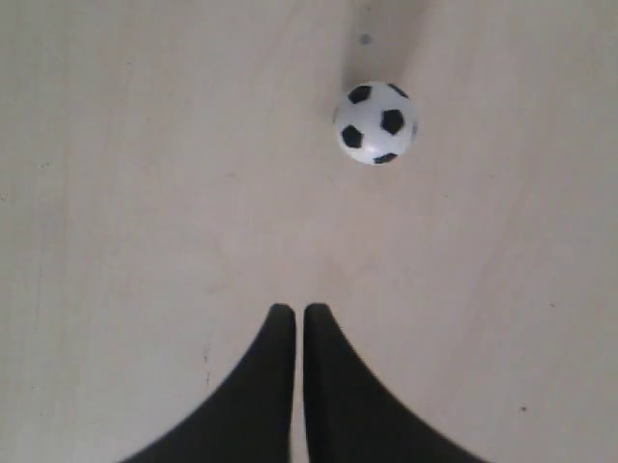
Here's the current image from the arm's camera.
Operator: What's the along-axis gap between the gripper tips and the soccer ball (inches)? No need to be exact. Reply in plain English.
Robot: The approach-axis offset between the TCP and the soccer ball is 3 in.
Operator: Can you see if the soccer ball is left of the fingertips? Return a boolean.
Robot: False
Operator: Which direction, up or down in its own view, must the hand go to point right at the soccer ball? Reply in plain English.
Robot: Going by the hand-eye camera, the hand must shift toward the soccer ball up.
